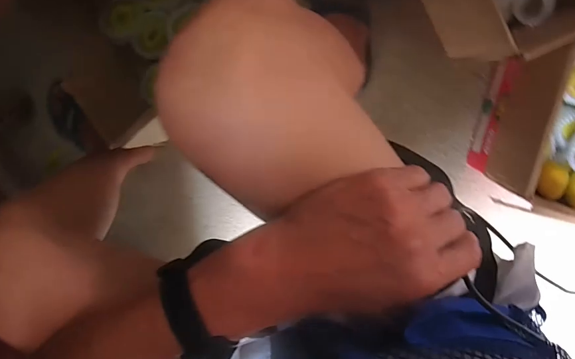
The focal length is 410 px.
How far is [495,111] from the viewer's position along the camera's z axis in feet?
2.104

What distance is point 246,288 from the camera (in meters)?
0.234

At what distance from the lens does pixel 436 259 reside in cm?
22.5

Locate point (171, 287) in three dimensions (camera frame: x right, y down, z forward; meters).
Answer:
(-0.077, 0.066, 0.249)

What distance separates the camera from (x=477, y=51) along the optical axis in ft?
1.614

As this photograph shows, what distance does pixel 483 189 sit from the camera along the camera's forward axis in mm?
729

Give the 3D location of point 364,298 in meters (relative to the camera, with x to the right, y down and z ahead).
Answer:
(0.043, 0.068, 0.223)

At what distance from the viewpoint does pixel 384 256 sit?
218 millimetres

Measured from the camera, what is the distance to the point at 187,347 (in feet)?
0.788

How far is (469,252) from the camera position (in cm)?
23.5

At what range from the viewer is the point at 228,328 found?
0.234 meters
